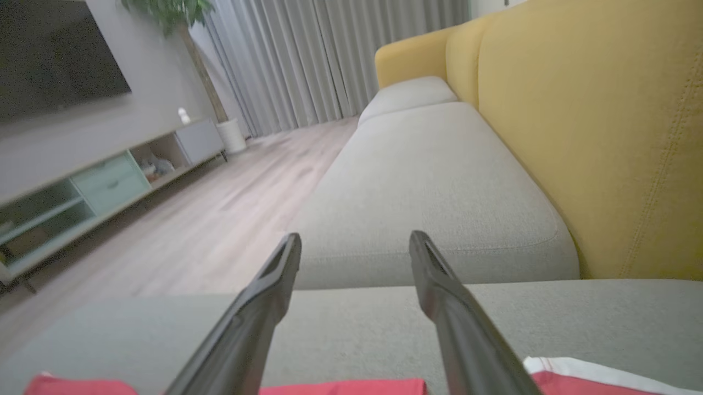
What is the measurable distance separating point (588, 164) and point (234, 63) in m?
3.953

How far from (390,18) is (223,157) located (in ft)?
7.633

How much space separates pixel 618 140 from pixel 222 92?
12.725 ft

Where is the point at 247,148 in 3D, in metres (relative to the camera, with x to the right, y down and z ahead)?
(-1.259, -0.852, 3.259)

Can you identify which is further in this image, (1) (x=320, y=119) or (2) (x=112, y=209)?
(1) (x=320, y=119)

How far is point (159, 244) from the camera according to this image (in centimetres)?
153.4

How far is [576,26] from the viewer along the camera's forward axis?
1.402ft

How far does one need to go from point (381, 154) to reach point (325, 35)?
294.6 centimetres

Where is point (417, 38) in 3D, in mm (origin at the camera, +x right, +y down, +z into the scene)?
(552, -1526, 2253)

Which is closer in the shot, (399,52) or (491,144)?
(491,144)

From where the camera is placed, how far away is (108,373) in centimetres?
32.7

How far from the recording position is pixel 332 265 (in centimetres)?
50.0

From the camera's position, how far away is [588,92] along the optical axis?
1.280ft

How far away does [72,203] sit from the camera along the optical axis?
1604mm

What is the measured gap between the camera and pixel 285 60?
323.3 centimetres

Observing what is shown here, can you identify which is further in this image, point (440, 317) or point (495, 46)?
point (495, 46)

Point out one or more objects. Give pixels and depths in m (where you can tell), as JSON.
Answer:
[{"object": "potted plant", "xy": [171, 11]}, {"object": "TV cabinet", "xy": [99, 181], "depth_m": 1.736}]

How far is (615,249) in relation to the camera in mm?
375
